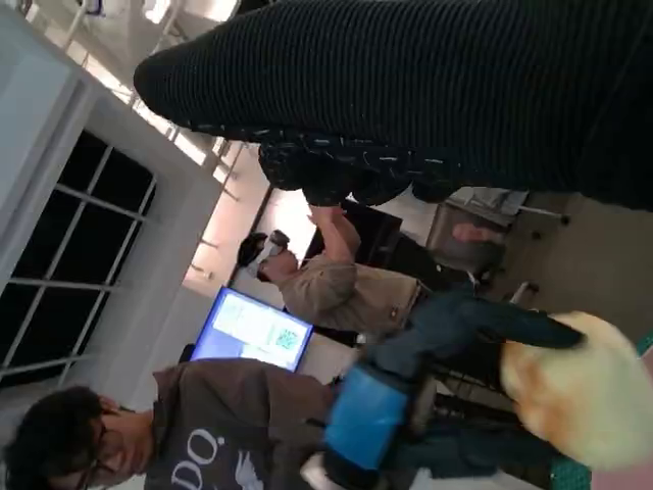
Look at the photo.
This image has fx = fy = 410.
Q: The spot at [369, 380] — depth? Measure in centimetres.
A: 23.2cm.
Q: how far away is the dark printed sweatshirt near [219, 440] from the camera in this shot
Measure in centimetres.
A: 72.9cm.
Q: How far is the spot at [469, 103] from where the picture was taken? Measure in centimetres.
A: 11.3cm.
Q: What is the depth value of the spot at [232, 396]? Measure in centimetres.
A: 74.6cm.
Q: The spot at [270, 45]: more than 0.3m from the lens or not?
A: No.
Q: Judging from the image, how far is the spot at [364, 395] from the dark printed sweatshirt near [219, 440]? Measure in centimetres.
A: 60.0cm.
